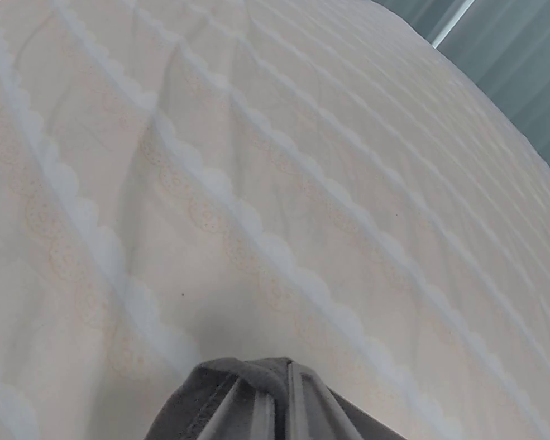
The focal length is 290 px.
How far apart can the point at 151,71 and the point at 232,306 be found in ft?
0.64

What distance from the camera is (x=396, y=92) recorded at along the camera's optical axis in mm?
385

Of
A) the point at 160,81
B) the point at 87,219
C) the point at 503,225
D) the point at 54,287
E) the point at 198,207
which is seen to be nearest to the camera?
the point at 54,287

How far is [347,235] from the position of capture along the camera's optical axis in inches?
7.74

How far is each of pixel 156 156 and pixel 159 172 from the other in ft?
0.04

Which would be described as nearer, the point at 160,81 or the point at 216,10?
the point at 160,81

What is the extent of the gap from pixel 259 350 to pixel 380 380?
76 millimetres

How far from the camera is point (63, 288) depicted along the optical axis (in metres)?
0.11

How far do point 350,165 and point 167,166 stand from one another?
149 millimetres

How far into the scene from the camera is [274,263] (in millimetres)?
163

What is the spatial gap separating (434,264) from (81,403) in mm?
248

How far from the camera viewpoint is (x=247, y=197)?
0.589 feet

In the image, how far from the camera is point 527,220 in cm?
37.3

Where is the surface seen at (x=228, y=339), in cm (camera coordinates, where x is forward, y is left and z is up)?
(13.2, 2.2, -5.7)

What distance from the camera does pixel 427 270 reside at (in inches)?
8.37

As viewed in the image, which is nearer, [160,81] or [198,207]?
[198,207]

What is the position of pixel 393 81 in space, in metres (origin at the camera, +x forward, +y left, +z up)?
(0.407, -0.185, 0.216)

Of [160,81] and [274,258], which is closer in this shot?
[274,258]

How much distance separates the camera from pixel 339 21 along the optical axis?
488mm

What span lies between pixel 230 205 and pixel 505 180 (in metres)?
0.49

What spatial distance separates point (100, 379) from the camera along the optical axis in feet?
0.33

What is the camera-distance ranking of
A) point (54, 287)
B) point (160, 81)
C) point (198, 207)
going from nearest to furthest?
1. point (54, 287)
2. point (198, 207)
3. point (160, 81)

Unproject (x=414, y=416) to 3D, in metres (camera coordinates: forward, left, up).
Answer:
(0.144, -0.084, -0.119)
